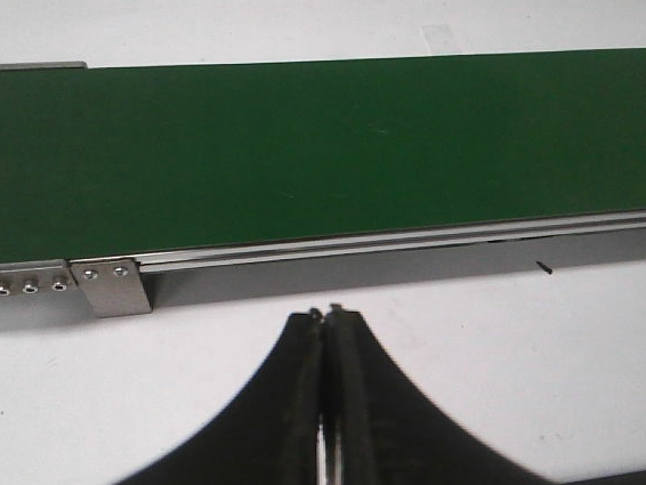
* **the spot at pixel x=110, y=137 distance from viewpoint:** 35.0 cm
* **the spot at pixel x=57, y=479 distance from viewpoint:** 31.3 cm
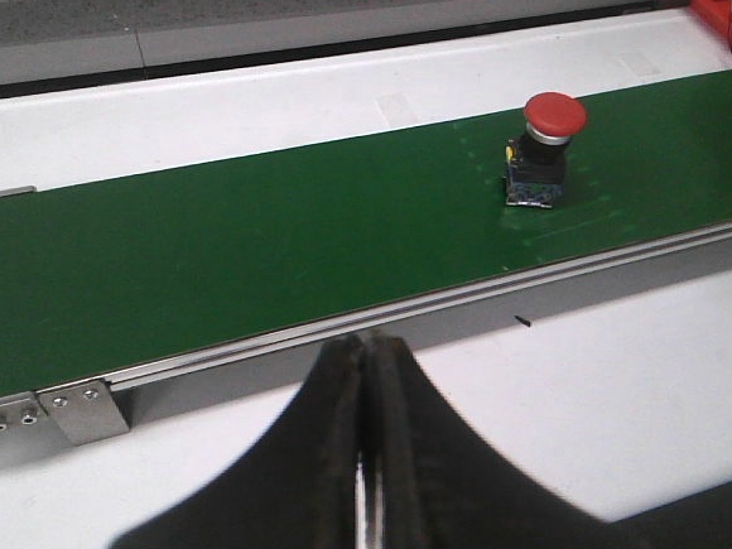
* **the spot at pixel x=345, y=125 distance from viewpoint:** 57.1 cm
* **the spot at pixel x=10, y=418 distance from viewpoint:** 33.0 cm
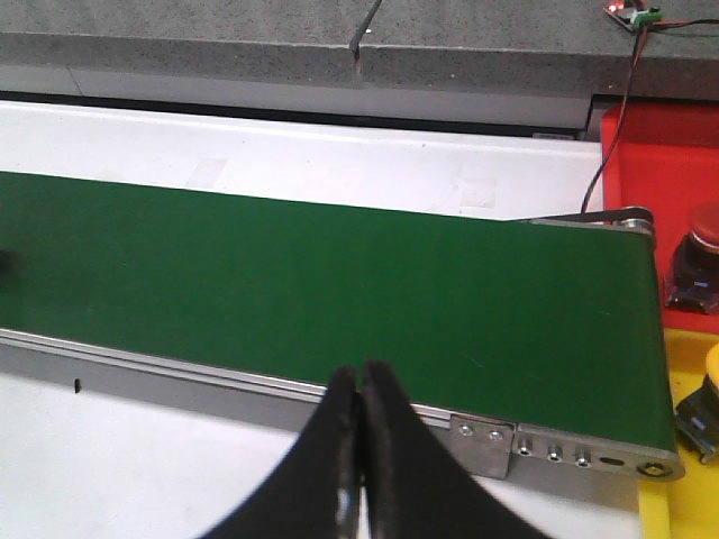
* **the spot at pixel x=643, y=517 distance from viewpoint:** 28.9 cm
* **the spot at pixel x=388, y=33 distance from viewpoint:** 53.1 cm
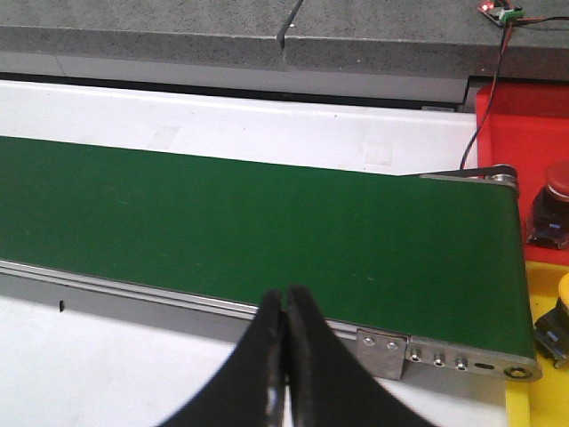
* **the spot at pixel x=180, y=50 distance from viewpoint:** 57.4 cm
* **the spot at pixel x=458, y=84 distance from viewpoint:** 52.5 cm
